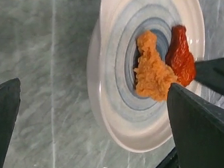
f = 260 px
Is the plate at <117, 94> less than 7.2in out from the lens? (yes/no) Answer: No.
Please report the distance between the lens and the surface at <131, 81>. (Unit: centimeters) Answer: The depth is 26.6cm.
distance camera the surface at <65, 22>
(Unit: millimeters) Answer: Around 291mm.
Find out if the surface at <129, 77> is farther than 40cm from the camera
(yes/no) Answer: No.
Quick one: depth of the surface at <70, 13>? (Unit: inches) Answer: About 11.5in from the camera.
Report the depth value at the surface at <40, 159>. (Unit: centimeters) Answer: Approximately 29.7cm.
